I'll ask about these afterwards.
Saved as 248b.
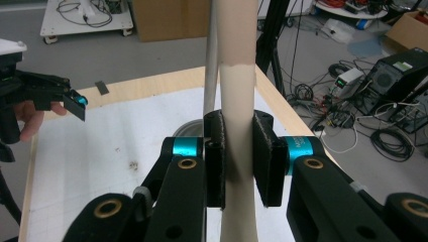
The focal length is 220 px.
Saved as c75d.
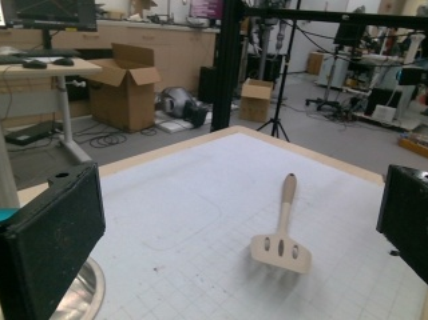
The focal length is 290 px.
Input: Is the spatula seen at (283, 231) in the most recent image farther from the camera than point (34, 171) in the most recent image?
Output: No.
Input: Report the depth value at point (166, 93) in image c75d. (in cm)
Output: Roughly 273 cm.
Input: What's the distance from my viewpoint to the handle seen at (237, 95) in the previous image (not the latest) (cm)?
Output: Roughly 9 cm.
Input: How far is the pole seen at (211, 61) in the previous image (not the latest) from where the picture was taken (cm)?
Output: Roughly 28 cm.
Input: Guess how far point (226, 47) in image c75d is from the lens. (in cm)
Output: Roughly 157 cm.
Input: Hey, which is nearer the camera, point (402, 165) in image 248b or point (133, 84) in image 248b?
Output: Point (133, 84) in image 248b.
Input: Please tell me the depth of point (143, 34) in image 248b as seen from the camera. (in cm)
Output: Roughly 177 cm.
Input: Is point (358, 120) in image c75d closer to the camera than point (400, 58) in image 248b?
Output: No.
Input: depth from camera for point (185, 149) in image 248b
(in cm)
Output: Roughly 8 cm.
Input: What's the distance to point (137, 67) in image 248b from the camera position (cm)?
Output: Roughly 160 cm.
